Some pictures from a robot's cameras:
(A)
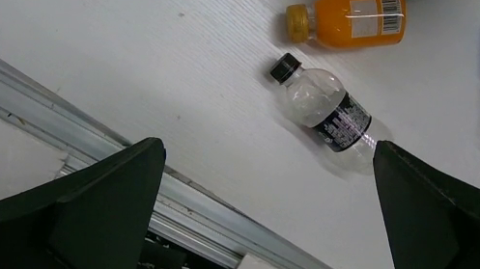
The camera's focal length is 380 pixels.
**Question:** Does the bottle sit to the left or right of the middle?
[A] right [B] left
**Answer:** A

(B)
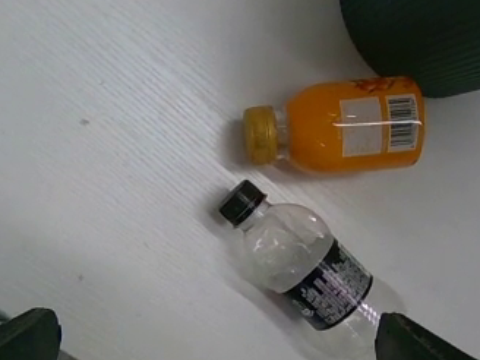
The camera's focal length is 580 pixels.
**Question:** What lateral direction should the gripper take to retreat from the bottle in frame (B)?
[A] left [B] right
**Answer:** A

